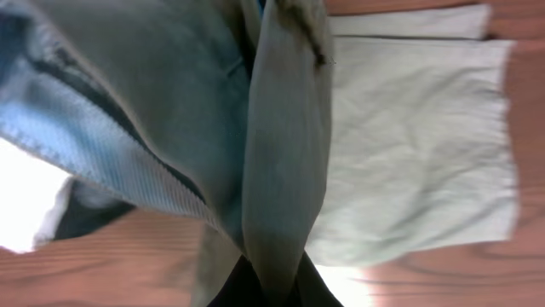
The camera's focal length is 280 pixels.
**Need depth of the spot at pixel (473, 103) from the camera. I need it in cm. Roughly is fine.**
33 cm

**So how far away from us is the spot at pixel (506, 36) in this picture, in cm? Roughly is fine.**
32 cm

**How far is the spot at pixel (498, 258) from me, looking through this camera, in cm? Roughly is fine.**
34 cm

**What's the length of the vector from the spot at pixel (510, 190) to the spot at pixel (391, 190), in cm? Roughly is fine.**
14 cm

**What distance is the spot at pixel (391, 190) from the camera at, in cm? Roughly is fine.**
34 cm

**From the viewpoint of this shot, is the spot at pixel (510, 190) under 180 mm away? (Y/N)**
N

